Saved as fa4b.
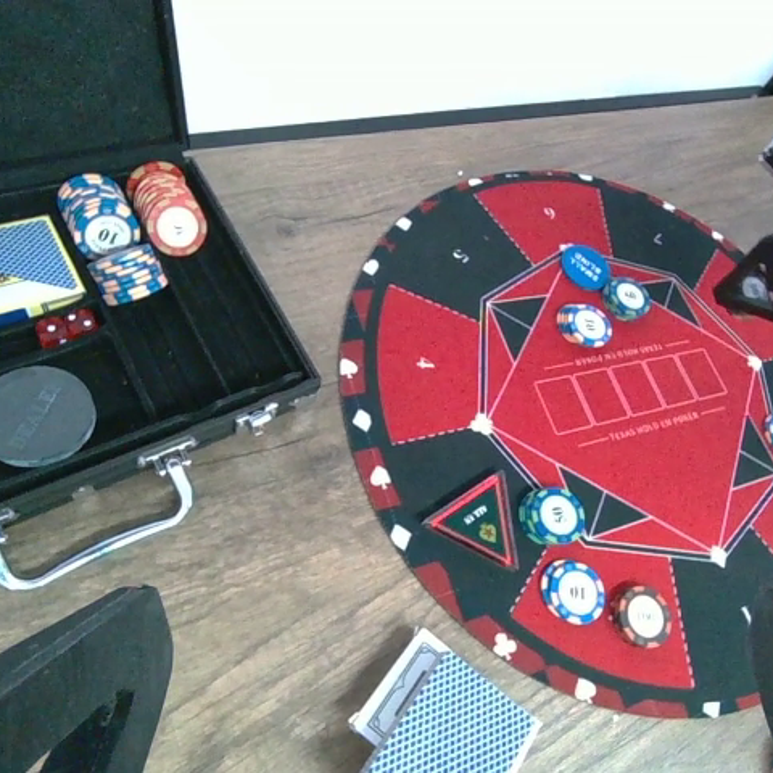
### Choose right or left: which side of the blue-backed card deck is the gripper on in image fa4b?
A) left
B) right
B

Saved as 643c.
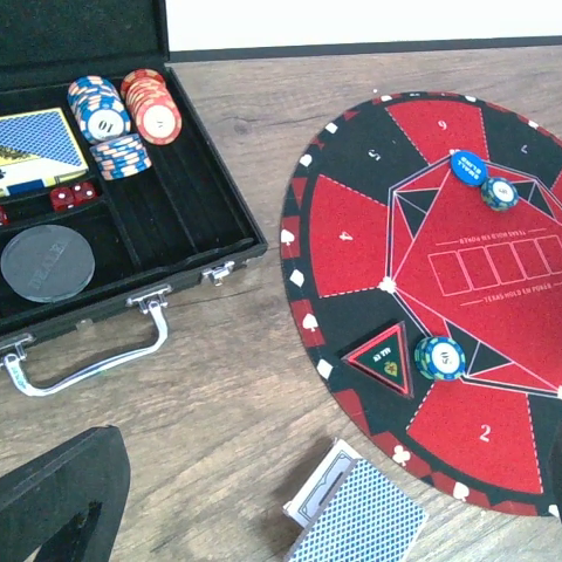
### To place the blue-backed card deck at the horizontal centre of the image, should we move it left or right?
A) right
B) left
B

